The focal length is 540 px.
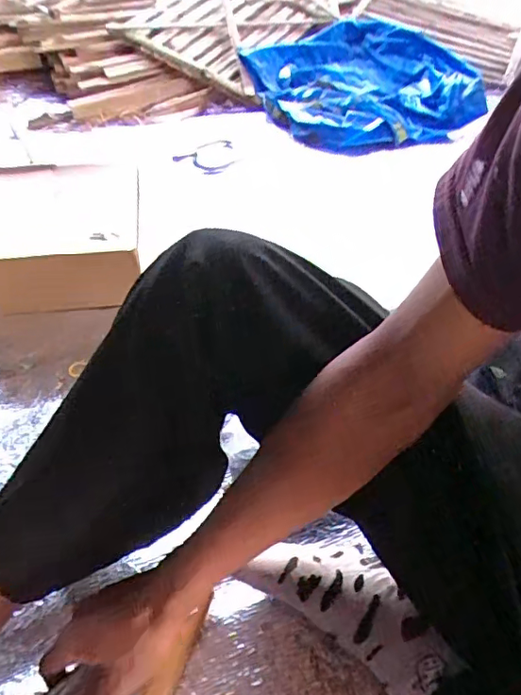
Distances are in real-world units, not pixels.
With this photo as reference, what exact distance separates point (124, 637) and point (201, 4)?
1.611 metres

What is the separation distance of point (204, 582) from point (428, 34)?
4.774ft

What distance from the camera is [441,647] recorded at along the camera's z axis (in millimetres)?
433

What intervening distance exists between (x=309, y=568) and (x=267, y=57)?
4.077ft

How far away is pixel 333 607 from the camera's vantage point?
0.460 m

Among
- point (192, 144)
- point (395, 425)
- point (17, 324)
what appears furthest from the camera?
point (192, 144)

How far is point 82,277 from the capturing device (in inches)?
30.09

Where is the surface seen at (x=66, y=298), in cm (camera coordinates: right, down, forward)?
(-28.1, -7.0, 78.8)

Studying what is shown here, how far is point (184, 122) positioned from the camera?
1262 mm

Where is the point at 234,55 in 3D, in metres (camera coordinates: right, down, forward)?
(-0.068, -0.762, 1.417)

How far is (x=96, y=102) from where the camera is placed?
128.2cm

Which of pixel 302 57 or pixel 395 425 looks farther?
pixel 302 57

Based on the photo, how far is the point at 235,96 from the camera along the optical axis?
1.338 metres

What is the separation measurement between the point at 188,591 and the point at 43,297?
532 millimetres

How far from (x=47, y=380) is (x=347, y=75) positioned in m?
1.060

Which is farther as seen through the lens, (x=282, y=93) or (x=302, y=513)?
(x=282, y=93)

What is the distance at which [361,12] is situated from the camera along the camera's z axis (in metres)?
1.453

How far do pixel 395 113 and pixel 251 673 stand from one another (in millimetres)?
1109

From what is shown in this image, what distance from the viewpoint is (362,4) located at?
148.0cm

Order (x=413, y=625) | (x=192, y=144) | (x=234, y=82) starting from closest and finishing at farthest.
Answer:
(x=413, y=625), (x=192, y=144), (x=234, y=82)

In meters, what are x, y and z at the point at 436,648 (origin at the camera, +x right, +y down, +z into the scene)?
(0.140, 0.240, 0.433)

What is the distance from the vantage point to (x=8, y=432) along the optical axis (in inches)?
25.51

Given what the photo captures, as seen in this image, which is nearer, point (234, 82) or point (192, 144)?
point (192, 144)
